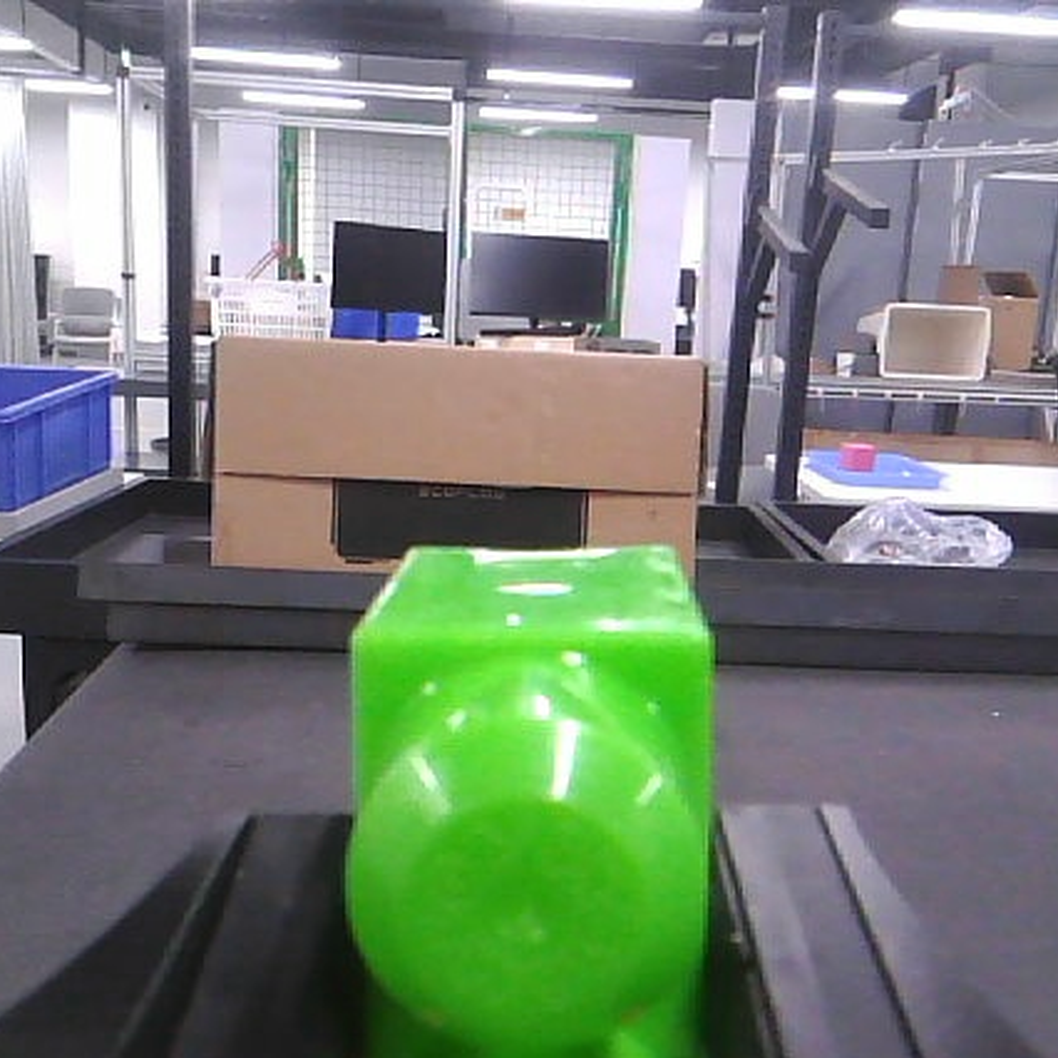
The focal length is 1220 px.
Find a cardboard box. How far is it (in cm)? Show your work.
Location: (361, 453)
Opposite edges: (217, 452), (699, 464)
Apparent span = √((699 − 217)² + (464 − 452)²) = 482 px
Real span ≈ 43.8 cm
Depth = focal length × real span / apparent span = 1220 × 43.8 / 482 = 110.9 cm
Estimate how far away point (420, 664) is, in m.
0.097
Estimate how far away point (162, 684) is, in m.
1.039
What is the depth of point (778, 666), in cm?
114.9
